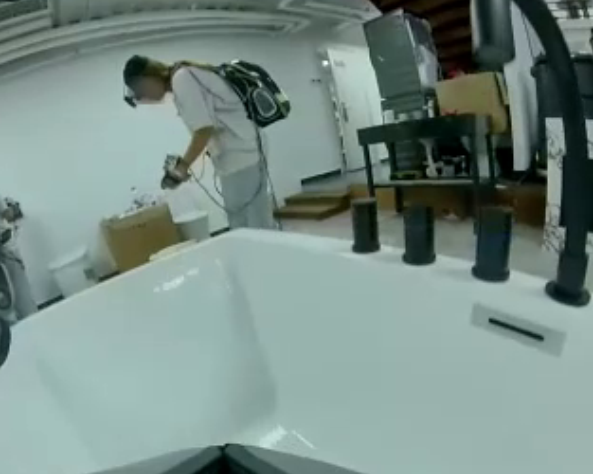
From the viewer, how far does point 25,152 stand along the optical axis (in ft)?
7.154

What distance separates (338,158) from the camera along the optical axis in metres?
5.077

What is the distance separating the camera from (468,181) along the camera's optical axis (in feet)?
7.524

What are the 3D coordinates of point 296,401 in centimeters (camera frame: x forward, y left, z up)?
(67.0, -1.5, -42.0)

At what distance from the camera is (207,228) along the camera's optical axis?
287.1cm

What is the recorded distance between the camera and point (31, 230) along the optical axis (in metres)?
2.225

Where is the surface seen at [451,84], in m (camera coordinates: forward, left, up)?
(2.461, -1.377, 1.365)

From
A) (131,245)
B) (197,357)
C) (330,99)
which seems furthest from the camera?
(330,99)

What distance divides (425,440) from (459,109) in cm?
281.1

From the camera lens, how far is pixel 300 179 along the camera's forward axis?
455.6 centimetres

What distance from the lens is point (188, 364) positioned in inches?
25.95

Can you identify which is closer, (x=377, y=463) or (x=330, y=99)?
(x=377, y=463)

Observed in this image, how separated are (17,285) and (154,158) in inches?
79.97

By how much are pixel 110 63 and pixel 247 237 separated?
11.058ft

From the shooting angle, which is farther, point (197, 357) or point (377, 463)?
point (197, 357)

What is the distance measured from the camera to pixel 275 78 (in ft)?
13.624

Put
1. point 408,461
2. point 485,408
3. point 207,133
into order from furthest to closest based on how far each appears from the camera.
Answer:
point 207,133
point 408,461
point 485,408

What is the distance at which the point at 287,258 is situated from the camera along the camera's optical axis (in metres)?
0.619

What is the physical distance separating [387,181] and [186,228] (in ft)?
6.483

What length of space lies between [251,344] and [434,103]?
2.792 metres

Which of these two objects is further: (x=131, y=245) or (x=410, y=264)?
(x=131, y=245)

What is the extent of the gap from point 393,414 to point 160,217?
2.369 metres

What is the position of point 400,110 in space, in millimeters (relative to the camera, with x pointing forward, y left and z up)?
(2881, -1036, 1250)
